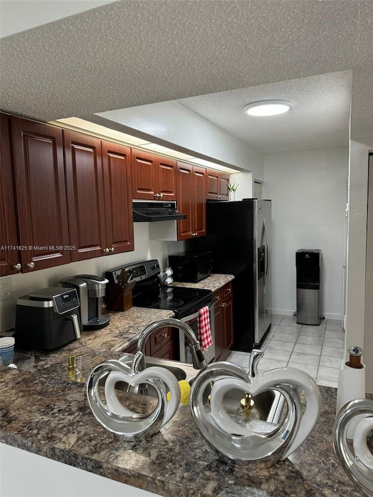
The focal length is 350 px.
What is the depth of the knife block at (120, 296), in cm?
266.8
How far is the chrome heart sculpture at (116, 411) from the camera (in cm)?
81.7
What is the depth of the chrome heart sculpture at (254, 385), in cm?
70.2
